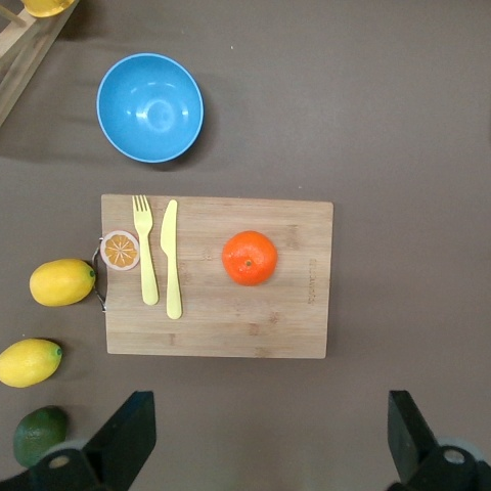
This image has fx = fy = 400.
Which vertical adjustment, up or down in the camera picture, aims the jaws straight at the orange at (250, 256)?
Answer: up
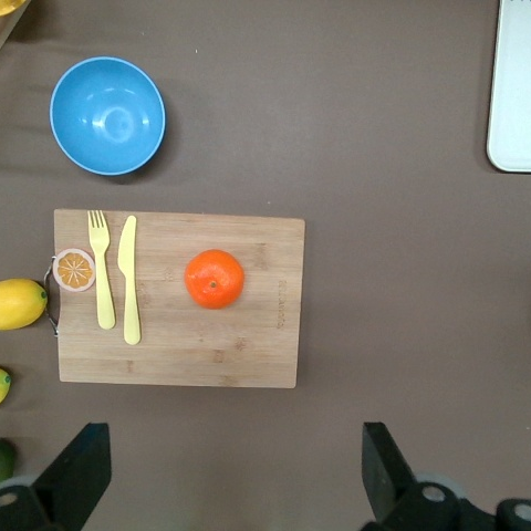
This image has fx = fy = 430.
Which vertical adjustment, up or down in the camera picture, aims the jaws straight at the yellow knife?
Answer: up
